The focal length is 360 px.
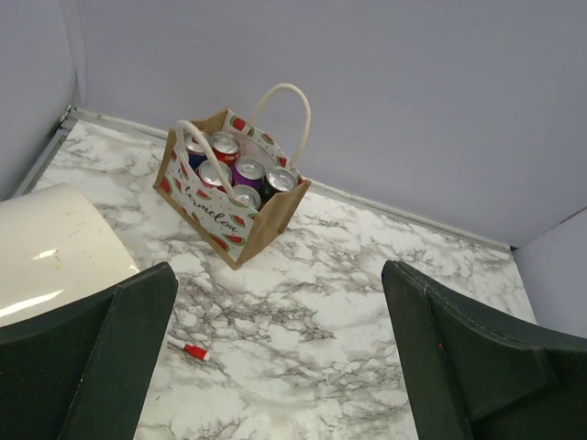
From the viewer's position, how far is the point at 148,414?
47.1 cm

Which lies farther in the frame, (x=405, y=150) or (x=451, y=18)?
(x=405, y=150)

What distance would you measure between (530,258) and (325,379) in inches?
28.81

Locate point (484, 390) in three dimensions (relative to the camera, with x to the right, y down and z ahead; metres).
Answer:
(0.039, 0.034, 0.074)

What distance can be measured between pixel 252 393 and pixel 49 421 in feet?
1.668

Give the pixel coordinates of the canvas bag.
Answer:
[271, 221]

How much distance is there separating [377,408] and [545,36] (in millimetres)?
665

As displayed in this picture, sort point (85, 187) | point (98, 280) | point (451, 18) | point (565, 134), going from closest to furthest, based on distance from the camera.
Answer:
point (98, 280), point (451, 18), point (85, 187), point (565, 134)

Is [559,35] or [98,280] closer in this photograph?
[98,280]

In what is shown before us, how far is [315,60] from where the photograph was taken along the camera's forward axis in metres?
0.619

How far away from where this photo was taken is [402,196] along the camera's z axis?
876mm

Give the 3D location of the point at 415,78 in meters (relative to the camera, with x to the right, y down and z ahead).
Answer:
(0.212, -0.261, 0.636)

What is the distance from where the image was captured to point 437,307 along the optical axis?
97 millimetres

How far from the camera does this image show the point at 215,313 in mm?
580

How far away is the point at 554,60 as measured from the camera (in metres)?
0.601

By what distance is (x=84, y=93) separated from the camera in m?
0.688

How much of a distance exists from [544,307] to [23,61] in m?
1.178

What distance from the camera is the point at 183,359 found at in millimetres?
525
